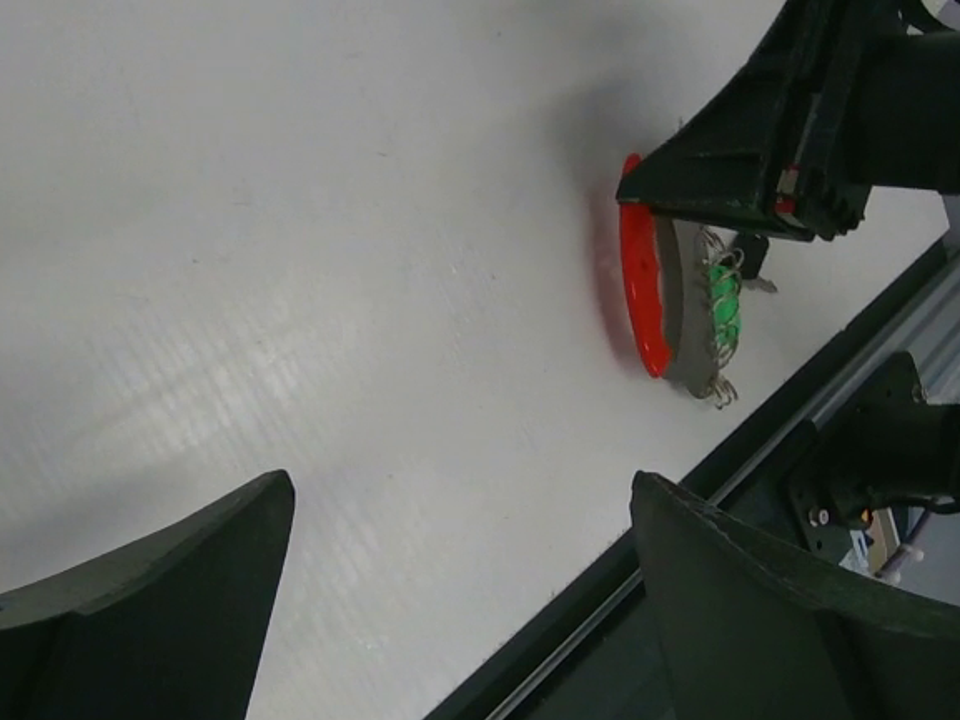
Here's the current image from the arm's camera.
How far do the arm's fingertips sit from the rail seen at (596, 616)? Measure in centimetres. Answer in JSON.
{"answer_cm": 22.3}
